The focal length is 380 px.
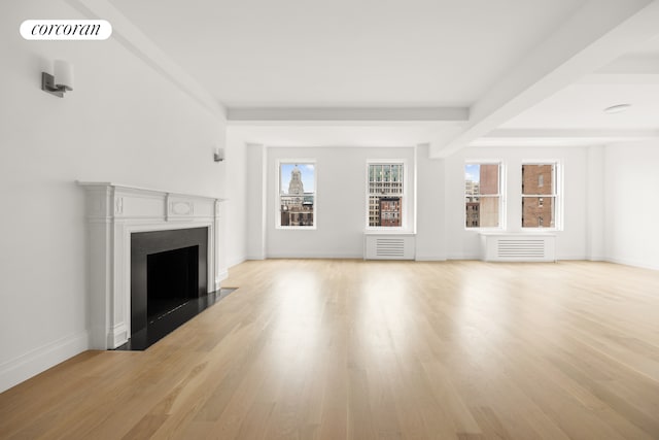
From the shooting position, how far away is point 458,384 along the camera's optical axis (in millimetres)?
2244

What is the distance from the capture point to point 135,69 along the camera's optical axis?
3.46 m

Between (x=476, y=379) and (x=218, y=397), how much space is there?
1512mm

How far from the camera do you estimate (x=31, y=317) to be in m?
2.30

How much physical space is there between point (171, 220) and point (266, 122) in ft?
8.65

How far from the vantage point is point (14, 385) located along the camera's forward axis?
2180mm

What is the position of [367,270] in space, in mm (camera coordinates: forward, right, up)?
(7137, 703, -944)

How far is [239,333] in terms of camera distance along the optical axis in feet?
10.6

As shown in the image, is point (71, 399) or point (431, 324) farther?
point (431, 324)

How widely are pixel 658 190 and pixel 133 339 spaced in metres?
9.35

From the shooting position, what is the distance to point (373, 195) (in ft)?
30.2

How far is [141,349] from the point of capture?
2840 mm

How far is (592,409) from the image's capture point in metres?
1.96

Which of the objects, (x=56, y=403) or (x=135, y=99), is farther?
(x=135, y=99)

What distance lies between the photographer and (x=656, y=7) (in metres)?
2.29

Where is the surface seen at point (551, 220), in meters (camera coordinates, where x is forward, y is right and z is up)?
(9.29, 5.40, 0.00)

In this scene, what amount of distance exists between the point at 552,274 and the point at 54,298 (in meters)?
7.21

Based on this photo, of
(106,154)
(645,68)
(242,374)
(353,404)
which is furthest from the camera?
(645,68)

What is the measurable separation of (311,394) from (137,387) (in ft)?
3.31

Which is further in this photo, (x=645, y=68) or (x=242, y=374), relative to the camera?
(x=645, y=68)

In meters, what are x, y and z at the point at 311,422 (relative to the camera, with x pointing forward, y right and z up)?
(1.81, -0.09, -0.96)

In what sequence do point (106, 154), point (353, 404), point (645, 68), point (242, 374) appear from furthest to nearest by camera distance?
point (645, 68)
point (106, 154)
point (242, 374)
point (353, 404)

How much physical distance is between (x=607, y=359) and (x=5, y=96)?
413 centimetres
